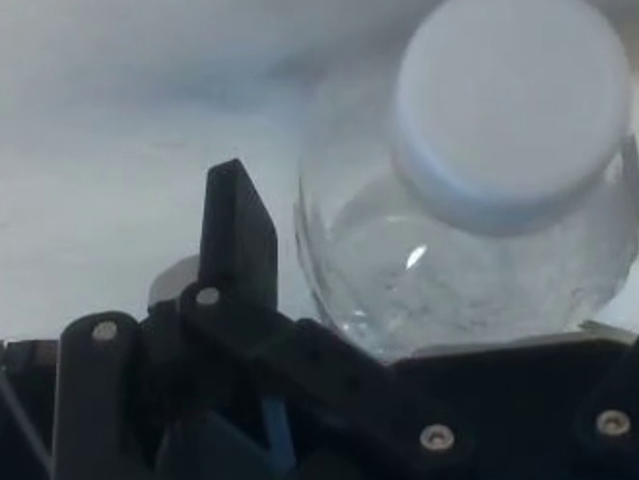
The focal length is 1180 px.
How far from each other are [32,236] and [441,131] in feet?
0.80

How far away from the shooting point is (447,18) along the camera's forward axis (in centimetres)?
16.2

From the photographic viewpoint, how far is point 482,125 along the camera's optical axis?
0.16 meters

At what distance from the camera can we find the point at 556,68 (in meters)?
0.16

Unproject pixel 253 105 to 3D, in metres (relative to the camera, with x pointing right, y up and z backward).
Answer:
(-0.014, 0.029, -0.257)

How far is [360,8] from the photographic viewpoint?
0.21 metres

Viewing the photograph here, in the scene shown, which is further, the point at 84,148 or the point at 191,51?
the point at 84,148

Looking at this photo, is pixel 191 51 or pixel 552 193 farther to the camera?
pixel 191 51

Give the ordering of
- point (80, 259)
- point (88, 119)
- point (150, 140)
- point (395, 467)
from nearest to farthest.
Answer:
1. point (395, 467)
2. point (88, 119)
3. point (150, 140)
4. point (80, 259)

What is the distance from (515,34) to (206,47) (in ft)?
0.24

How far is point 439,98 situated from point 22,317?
18.11 inches

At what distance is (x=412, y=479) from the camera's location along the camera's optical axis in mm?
133

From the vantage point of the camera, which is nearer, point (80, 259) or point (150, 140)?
point (150, 140)

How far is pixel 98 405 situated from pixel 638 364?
0.07 metres

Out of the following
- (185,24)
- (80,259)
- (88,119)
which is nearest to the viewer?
(185,24)

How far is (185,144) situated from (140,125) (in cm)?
2.2

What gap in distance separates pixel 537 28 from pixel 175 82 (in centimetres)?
9.6

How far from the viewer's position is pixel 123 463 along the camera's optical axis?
15.1 centimetres

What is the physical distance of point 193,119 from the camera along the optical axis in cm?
26.3

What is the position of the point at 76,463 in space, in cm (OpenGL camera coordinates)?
(-3.1, -2.9, -15.1)

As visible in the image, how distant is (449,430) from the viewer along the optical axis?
5.34 inches

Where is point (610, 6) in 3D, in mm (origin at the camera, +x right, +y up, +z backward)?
(53, 42, -217)

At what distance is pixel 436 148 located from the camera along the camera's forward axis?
16.2 cm
